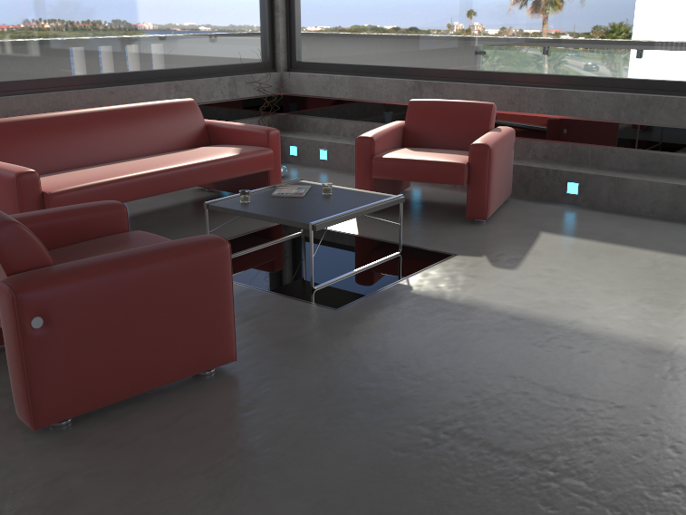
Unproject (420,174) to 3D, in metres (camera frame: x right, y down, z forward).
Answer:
(0.64, -0.68, 6.58)

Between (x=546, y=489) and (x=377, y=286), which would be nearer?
(x=546, y=489)

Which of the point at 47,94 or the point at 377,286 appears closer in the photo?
the point at 377,286

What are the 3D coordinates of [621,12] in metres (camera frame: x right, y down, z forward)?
(2.47, -2.18, 7.19)

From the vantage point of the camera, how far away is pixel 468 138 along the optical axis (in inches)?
283

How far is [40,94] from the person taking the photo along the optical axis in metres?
7.11

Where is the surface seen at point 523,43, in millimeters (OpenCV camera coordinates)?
(1741, -2056, 7806)

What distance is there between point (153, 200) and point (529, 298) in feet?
12.9

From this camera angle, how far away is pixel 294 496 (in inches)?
114

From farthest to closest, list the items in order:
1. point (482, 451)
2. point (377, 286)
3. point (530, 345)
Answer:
point (377, 286), point (530, 345), point (482, 451)

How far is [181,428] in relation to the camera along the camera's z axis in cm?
339

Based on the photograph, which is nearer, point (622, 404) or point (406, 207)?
point (622, 404)

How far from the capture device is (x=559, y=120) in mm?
7564

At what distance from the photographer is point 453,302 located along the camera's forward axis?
4.85 meters

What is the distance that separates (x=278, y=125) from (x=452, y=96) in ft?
7.74

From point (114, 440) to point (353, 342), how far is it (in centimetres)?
142

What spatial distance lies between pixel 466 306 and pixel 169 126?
3.63 meters

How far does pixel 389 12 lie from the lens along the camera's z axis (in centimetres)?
863

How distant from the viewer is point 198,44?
862 centimetres

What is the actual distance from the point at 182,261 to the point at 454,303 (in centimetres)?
188

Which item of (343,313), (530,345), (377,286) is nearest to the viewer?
(530,345)

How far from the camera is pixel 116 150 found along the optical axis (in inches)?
266

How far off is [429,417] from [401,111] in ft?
18.4
